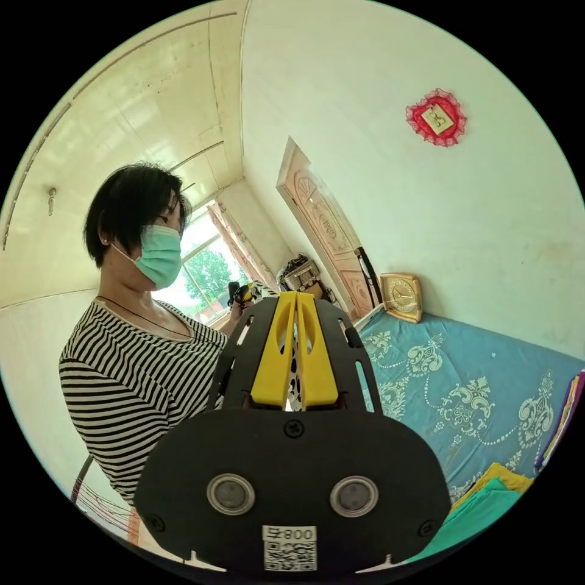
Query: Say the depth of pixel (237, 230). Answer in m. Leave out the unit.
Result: 3.685
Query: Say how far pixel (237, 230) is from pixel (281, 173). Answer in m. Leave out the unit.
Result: 1.950
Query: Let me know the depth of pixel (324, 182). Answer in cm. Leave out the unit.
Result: 153.4
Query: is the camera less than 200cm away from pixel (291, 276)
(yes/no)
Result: No.
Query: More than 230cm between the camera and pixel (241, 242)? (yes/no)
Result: Yes.
